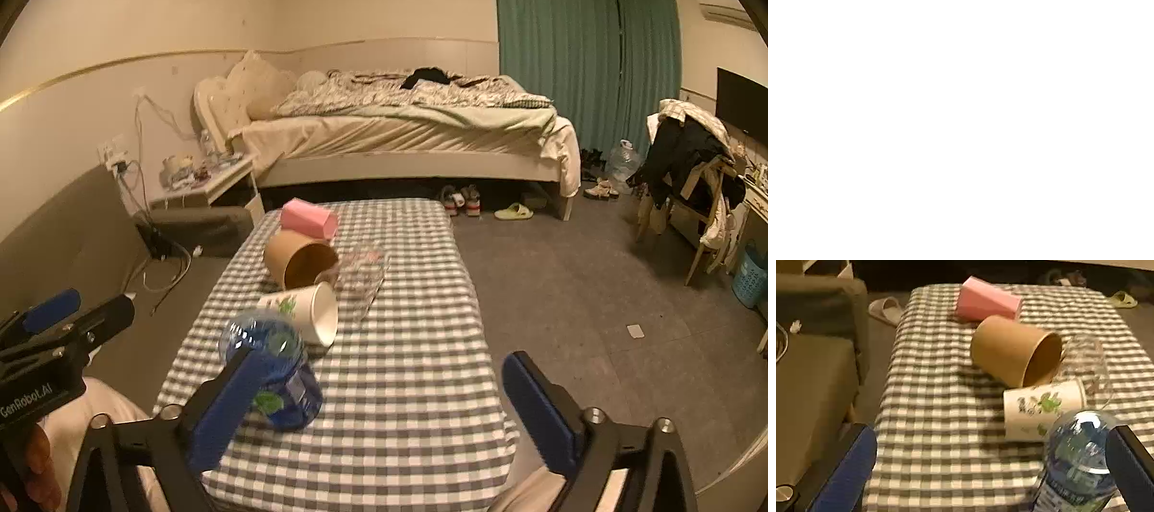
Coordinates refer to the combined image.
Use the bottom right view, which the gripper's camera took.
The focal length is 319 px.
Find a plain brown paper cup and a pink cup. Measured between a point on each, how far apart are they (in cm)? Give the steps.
Plain brown paper cup: at (1015, 350), depth ~ 35.4 cm
Pink cup: at (988, 303), depth ~ 49.4 cm
Gap in the image plane ~ 7.6 cm
Depth gap = 49.4 - 35.4 = 14.0 cm
Distance = sqrt(gap in the image plane**2 + depth gap**2) = sqrt(7.6**2 + 14.0**2) = 15.9 cm
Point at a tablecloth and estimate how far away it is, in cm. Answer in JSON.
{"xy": [950, 484], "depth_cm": 28.5}
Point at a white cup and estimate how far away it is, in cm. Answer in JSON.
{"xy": [1043, 407], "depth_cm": 30.5}
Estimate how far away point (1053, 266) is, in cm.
175.8
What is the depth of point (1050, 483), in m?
0.213
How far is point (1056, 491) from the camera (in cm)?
20.9
